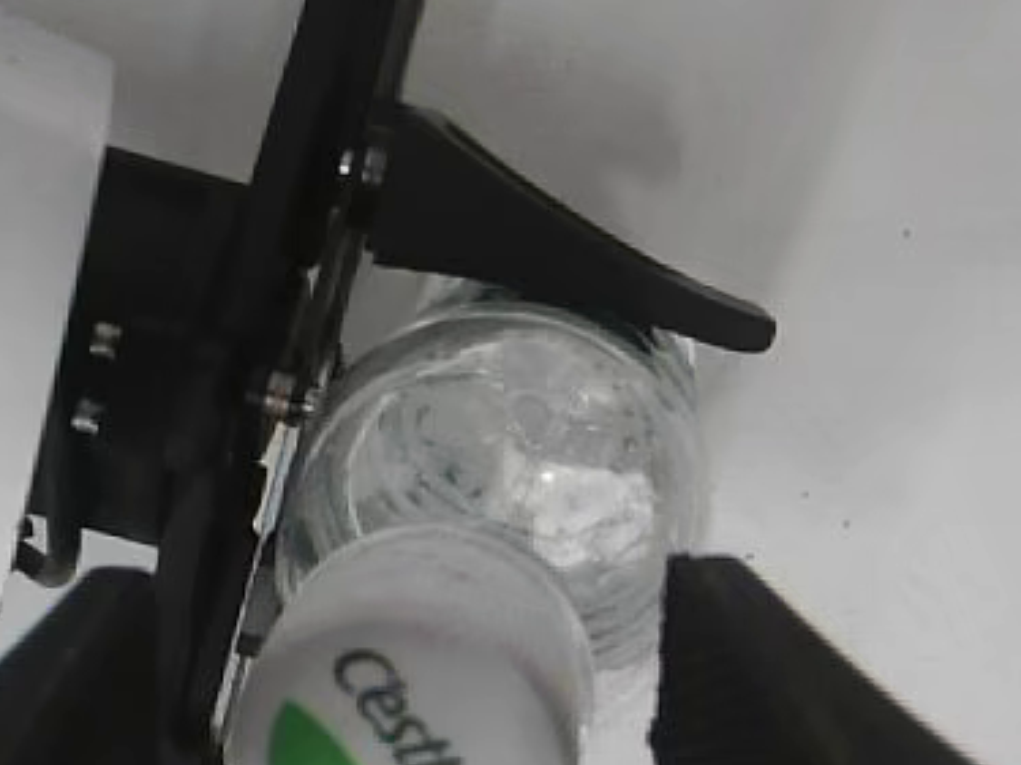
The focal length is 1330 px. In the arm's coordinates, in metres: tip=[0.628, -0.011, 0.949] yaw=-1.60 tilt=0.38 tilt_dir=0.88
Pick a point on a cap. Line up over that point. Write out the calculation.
Cap: at (409, 760)
Spot straight below the gripper: (410, 660)
Offset right in the image ≈ 0.011 m
Offset up in the image ≈ 0.009 m, after correcting for the viewing angle (in raw pixels, the point is below the landing spot)
Image right, in the arm's axes = (cos(yaw), sin(yaw)) = (cos(-1.60), sin(-1.60)) = (-0.029, -1.000)
Image up, in the arm's axes = (-sin(yaw), cos(yaw)) = (1.000, -0.029)
Move = offset right × image right + offset up × image up = 0.011 × (-0.029, -1.000) + 0.009 × (1.000, -0.029) = (0.009, -0.011) m
Target = tip + move = (0.628, -0.011) + (0.009, -0.011) = (0.637, -0.022) m
Distance to move = √(0.009² + (-0.011)²) = 0.014 m
Lined up already (within 0.02 m)? 0.014 < 0.02, so yes
